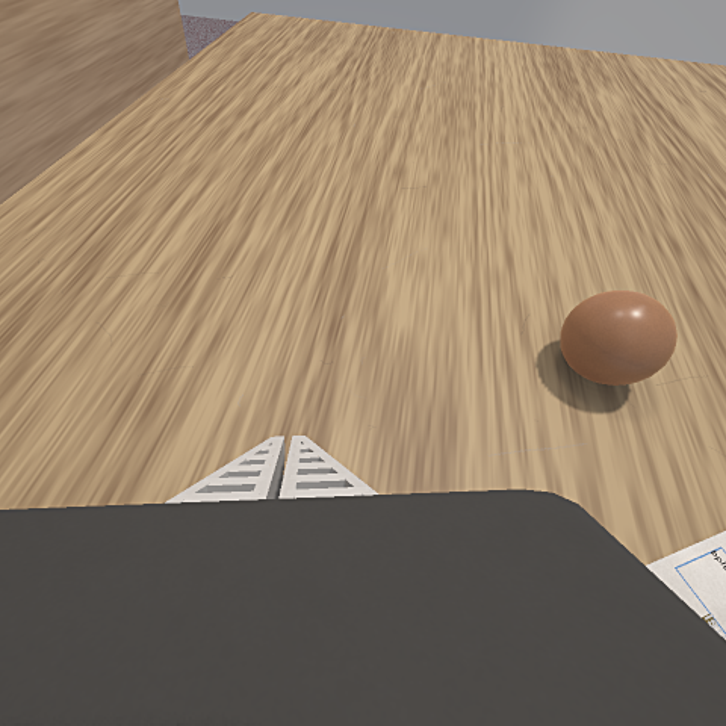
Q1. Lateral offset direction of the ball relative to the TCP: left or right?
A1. right

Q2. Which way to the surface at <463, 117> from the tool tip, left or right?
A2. right

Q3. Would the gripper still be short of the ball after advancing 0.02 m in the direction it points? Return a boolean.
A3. true

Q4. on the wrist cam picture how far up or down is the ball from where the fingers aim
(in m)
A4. up: 0.031 m

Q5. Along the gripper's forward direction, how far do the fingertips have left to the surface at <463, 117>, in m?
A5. 0.289 m

